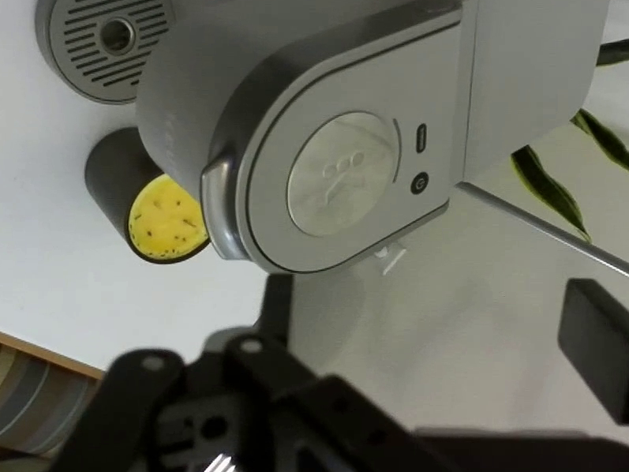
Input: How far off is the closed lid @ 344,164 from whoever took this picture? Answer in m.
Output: 0.263 meters
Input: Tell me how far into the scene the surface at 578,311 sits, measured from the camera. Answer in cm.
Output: 15.4 centimeters
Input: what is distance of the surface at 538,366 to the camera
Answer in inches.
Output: 39.0 inches
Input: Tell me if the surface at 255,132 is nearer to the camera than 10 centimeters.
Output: no
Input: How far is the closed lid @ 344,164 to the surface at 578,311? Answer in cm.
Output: 13.4 centimeters
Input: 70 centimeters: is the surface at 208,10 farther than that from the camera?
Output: no
